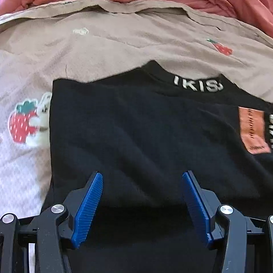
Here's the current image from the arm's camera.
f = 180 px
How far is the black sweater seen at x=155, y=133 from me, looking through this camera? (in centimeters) 18.3cm or so.
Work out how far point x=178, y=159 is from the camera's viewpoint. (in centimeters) The camera is 17.2cm from point x=178, y=159.
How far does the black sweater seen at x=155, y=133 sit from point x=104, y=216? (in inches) Around 3.8in, point to point.
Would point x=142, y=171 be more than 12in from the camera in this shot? no
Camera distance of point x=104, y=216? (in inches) The camera is 5.7in from point x=104, y=216.
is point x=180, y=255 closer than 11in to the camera yes
